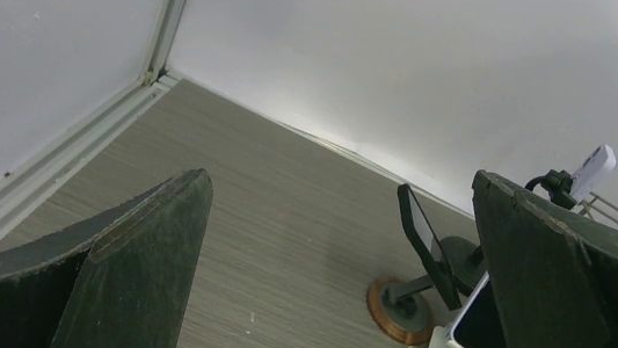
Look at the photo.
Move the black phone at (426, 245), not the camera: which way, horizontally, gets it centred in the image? left
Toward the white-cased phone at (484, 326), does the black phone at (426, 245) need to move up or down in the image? down
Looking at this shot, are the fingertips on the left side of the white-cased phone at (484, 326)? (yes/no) yes
